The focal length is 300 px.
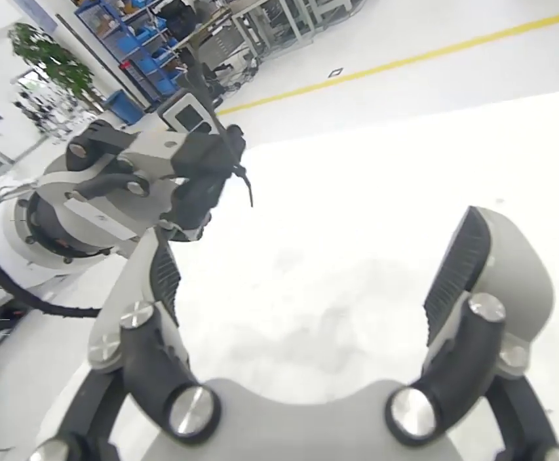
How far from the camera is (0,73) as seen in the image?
505.9 cm

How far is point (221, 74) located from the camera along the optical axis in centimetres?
416.3

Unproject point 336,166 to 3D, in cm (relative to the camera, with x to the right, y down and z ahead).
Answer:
(9.7, -10.9, 47.4)

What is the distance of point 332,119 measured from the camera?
1979 mm

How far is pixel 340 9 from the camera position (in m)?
3.314

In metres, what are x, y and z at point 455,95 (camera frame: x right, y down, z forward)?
(0.987, -0.754, 1.470)

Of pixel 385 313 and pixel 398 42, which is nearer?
pixel 385 313

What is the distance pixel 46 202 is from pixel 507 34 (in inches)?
91.66

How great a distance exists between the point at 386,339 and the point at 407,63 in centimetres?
226.7

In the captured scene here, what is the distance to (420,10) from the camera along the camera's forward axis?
91.72 inches

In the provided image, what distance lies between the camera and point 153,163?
0.149 meters

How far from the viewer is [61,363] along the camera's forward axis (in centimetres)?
185.5

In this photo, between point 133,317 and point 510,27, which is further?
point 510,27

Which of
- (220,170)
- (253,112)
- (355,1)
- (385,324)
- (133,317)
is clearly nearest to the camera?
(133,317)

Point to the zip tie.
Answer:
(249,189)

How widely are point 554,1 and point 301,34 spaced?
2.659m

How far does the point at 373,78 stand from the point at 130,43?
4034 mm

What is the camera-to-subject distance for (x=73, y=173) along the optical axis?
0.169 meters
